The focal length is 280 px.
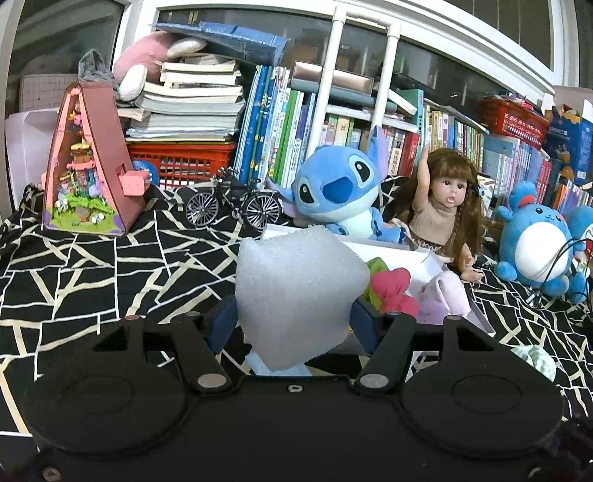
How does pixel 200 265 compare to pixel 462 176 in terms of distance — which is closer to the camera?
pixel 200 265

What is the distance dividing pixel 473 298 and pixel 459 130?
0.407 m

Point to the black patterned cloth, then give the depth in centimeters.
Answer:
[92, 267], 29.0 centimeters

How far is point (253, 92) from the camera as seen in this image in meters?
0.448

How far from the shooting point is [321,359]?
249 mm

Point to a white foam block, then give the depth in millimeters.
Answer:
(296, 292), 117 millimeters

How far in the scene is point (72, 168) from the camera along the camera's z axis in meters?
0.337

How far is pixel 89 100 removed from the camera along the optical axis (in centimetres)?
28.7

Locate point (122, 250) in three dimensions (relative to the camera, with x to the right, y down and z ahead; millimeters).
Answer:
(-248, 24, 344)

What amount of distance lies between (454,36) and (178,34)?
0.715m

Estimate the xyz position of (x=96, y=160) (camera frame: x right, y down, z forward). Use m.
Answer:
(-0.293, -0.108, 0.320)

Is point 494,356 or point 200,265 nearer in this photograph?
point 494,356

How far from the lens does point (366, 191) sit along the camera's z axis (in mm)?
427

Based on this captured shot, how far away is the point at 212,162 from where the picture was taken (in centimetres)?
47.1

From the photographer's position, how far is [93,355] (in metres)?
0.058

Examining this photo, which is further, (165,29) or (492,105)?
(492,105)

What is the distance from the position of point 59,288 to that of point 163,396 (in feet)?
1.041

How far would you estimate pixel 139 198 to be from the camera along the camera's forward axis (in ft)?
1.452

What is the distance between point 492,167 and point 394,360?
0.705m
